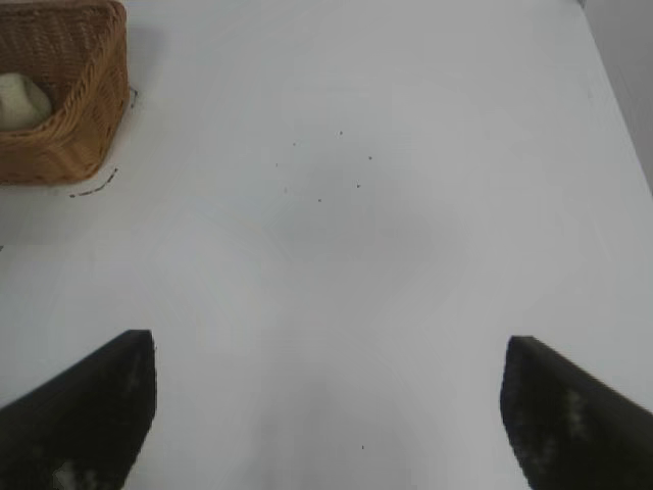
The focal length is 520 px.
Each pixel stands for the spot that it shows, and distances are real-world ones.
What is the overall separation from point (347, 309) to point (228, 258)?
108 millimetres

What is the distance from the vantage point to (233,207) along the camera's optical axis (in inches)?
18.15

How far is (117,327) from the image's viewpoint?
39.1cm

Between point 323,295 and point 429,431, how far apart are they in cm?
12.3

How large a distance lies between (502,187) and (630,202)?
0.345ft

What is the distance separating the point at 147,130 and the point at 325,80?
194 millimetres

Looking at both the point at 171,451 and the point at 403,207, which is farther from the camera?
the point at 403,207

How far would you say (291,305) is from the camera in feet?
1.304

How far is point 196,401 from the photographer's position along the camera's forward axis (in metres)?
0.353

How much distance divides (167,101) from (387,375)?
370mm

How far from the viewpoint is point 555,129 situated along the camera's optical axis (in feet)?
1.678

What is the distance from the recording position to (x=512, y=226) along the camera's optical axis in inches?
17.29

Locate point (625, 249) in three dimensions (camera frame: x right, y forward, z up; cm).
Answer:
(23.6, 42.1, -1.3)

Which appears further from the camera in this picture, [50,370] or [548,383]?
[50,370]

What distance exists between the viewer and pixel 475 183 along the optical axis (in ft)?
1.543

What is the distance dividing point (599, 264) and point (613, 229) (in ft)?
0.137

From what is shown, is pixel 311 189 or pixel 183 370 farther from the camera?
pixel 311 189

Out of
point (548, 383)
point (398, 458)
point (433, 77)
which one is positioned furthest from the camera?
point (433, 77)

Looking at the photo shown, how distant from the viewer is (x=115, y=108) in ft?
1.658

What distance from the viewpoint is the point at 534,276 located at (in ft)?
1.338

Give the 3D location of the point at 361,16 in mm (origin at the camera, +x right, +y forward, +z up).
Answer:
(39, 653, 269)

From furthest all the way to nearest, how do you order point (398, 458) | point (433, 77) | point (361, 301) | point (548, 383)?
point (433, 77)
point (361, 301)
point (398, 458)
point (548, 383)

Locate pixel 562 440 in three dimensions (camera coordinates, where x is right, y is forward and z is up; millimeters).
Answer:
(42, 96, -38)
